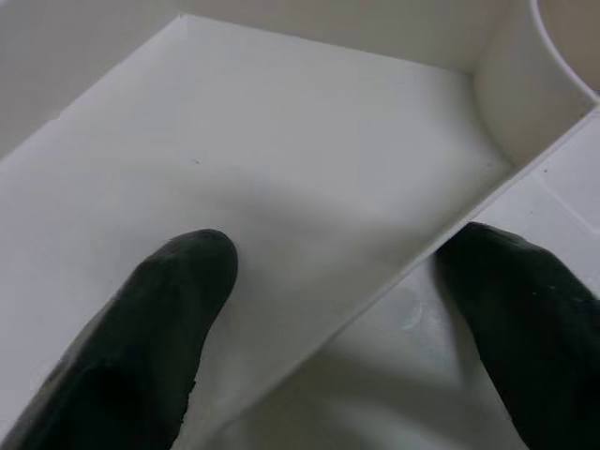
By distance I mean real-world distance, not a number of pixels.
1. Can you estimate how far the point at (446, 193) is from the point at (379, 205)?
0.7 in.
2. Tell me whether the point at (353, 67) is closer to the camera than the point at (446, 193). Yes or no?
No.
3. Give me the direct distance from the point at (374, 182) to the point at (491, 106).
1.8 in.
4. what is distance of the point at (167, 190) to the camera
4.8 in.
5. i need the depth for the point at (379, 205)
4.1 in.
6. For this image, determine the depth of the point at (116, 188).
4.5 in.
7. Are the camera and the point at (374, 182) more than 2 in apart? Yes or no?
Yes.
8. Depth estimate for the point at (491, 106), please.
4.6 in.
